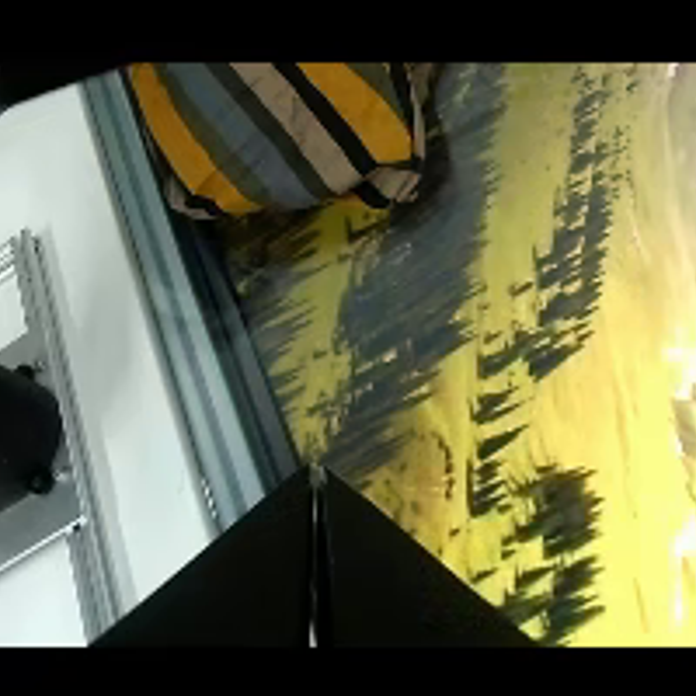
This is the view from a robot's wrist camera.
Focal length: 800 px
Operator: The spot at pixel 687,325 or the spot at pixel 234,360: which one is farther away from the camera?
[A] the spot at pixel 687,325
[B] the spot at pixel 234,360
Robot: [B] the spot at pixel 234,360
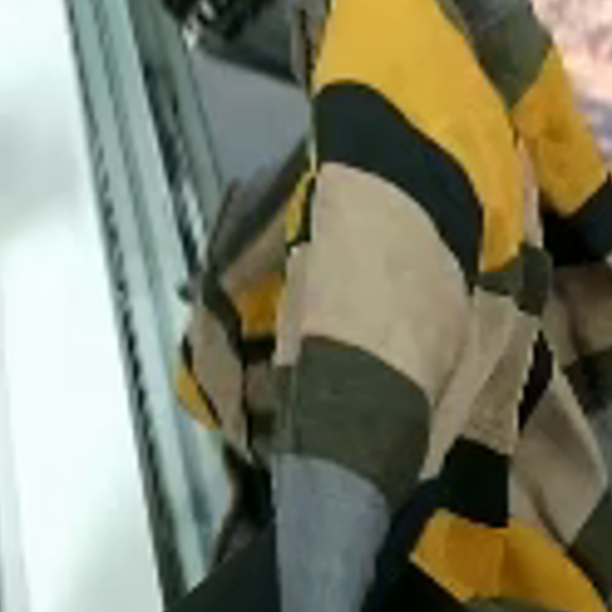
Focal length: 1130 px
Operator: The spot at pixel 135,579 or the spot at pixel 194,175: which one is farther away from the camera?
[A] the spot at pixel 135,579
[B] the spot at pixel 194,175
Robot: [B] the spot at pixel 194,175
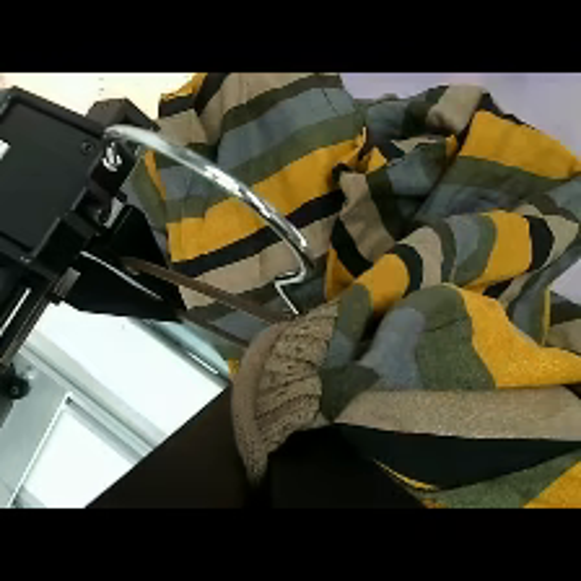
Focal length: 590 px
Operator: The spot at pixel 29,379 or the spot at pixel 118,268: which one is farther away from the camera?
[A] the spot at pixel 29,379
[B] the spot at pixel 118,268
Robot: [A] the spot at pixel 29,379
